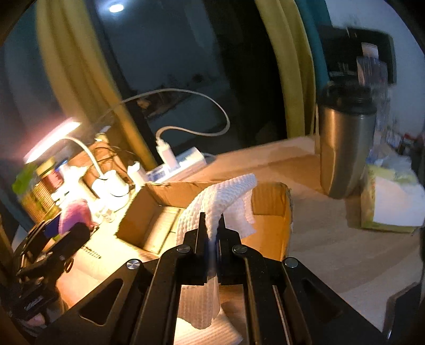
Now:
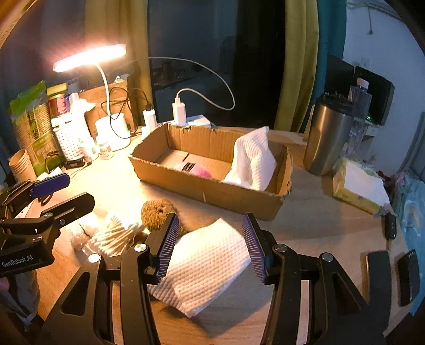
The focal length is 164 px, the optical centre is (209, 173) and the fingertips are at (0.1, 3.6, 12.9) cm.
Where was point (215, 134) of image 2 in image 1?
[196, 187]
